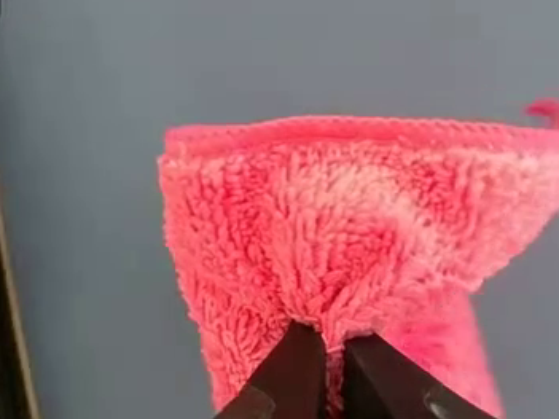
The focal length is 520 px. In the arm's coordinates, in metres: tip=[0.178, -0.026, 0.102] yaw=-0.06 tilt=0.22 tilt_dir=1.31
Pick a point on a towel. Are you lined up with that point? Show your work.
Towel: at (325, 317)
Where the gripper would land: (295, 264)
Offset right in the picture ≈ -0.003 m
Offset up in the picture ≈ 0.009 m (measured in the arm's xy plane; from this camera angle, the point appears below the landing spot)
Picture right, in the arm's axes = (cos(yaw), sin(yaw)) = (cos(-0.06), sin(-0.06)) = (0.998, -0.060)
Picture up, in the arm's axes = (-sin(yaw), cos(yaw)) = (0.060, 0.998)
Move = offset right * picture right + offset up * picture up = -0.003 * (0.998, -0.060) + 0.009 * (0.060, 0.998) = (-0.002, 0.009) m
Goal = tip + move = (0.178, -0.026) + (-0.002, 0.009) = (0.176, -0.017) m
Distance to move = sqrt((-0.002)^2 + 0.009^2) = 0.009 m
Lined up (within 0.02 m)? 0.009 < 0.02, so yes
